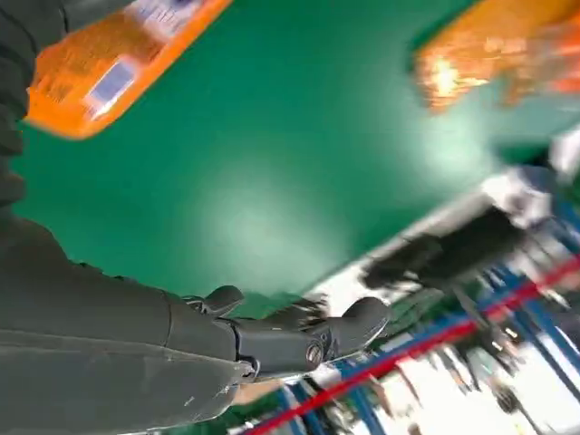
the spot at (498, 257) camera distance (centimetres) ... 89.0
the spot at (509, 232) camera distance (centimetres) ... 89.6
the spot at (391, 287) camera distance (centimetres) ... 88.4
